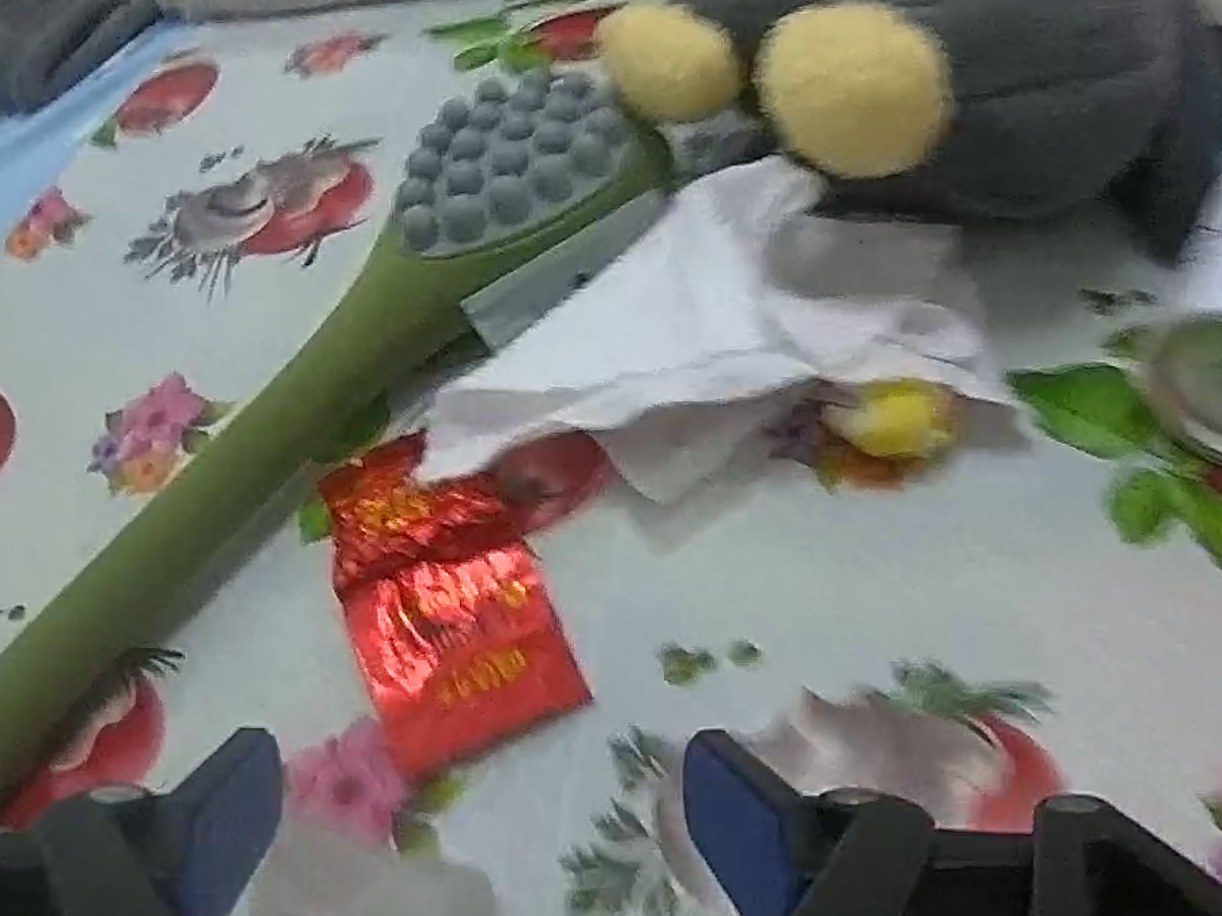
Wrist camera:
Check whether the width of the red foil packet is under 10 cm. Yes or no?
Yes
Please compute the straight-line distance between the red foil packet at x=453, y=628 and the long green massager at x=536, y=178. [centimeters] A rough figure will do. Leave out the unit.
15
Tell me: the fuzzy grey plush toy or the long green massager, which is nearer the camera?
fuzzy grey plush toy
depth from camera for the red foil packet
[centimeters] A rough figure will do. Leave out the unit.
28
